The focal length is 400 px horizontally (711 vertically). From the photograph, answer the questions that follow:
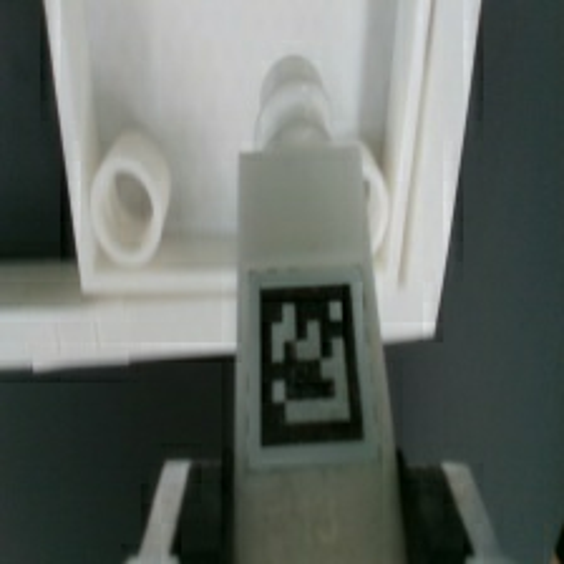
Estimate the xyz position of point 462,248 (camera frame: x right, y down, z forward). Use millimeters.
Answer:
(109, -10, 246)

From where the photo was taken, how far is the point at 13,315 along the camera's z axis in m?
0.203

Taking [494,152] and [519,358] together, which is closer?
[494,152]

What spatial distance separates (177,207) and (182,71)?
0.042m

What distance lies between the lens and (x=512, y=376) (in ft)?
0.916

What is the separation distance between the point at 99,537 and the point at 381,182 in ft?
0.788

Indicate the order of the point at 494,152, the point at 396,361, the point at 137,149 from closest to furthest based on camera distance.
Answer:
the point at 137,149, the point at 494,152, the point at 396,361

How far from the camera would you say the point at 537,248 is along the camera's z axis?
25.2cm

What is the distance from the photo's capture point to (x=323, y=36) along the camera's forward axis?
20.4cm

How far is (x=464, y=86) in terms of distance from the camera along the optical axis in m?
0.189

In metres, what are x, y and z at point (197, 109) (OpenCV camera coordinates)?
(-0.046, -0.049, 0.208)

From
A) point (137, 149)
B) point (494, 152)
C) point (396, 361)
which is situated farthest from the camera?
point (396, 361)

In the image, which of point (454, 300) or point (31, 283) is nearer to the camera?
point (31, 283)

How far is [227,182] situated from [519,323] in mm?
200

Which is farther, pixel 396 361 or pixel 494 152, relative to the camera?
pixel 396 361

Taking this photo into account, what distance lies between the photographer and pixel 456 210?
0.239 metres

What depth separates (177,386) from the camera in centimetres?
25.6

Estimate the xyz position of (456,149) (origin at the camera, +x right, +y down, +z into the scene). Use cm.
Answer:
(8.4, -3.6, 19.7)

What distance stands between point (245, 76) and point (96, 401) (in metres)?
0.150

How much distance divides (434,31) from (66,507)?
28.2 centimetres

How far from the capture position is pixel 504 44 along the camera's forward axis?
215 mm

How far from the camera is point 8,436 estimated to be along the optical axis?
0.254m

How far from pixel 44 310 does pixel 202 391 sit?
94 millimetres
